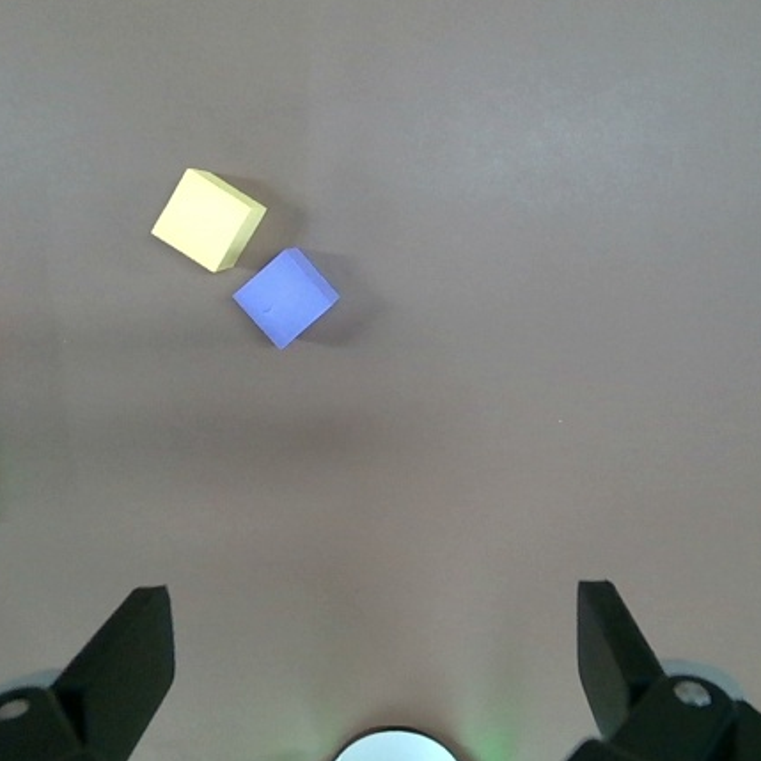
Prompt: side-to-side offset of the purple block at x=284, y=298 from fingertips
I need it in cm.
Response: Left 9.8 cm

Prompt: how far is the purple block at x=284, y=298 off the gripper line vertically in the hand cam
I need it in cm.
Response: Up 5.1 cm

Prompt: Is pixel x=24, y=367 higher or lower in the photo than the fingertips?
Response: Higher

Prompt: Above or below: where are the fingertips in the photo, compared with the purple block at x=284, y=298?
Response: Below

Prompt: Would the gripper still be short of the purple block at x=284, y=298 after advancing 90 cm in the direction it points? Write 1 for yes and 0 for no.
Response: 0

